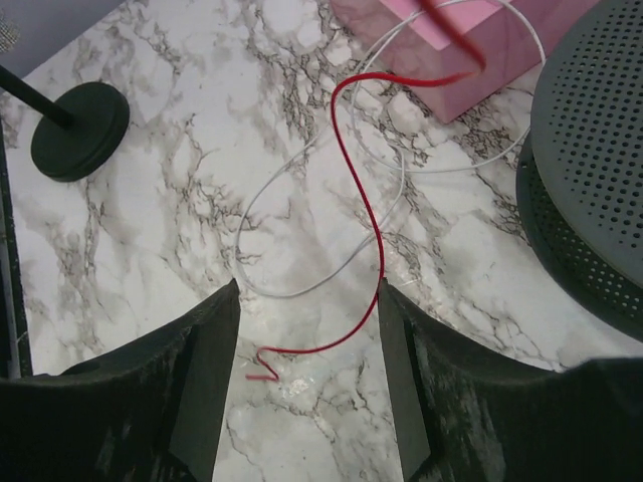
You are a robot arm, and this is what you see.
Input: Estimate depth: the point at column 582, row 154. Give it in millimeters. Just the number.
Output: 181
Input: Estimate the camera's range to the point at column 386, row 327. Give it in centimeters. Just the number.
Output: 13.9
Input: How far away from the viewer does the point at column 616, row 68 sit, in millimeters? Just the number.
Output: 189
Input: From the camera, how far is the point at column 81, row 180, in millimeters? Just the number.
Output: 391
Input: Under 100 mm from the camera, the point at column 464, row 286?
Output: no
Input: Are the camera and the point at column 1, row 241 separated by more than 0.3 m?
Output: yes
